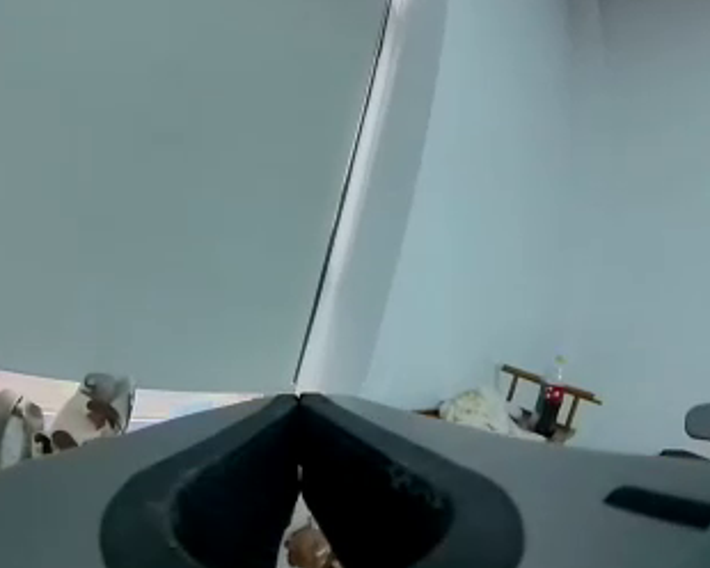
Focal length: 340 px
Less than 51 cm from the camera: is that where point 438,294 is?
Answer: no
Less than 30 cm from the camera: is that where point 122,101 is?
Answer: no
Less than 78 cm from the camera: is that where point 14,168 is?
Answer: yes
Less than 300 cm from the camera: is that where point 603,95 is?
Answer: yes
